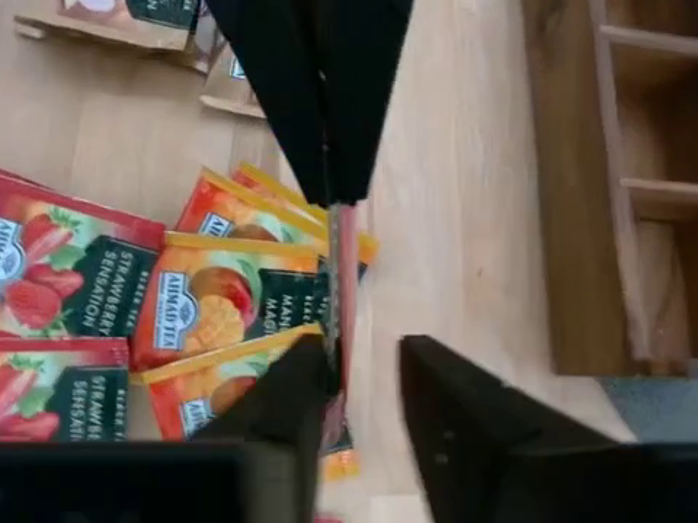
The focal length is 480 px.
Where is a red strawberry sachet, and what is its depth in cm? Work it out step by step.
Location: (41, 275)
Opposite edges: (17, 335), (63, 195)
Span in pixels = sqrt((63 - 17)**2 + (335 - 195)**2) = 147 px
Physical span ~ 5.9 cm
Depth = focal length * physical span / span in pixels = 480 * 5.9 / 147 = 19.3 cm
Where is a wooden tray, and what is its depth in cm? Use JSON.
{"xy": [658, 247], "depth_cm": 24.5}
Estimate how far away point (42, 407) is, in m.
0.185
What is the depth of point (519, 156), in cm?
25.9
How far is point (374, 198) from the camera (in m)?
0.238
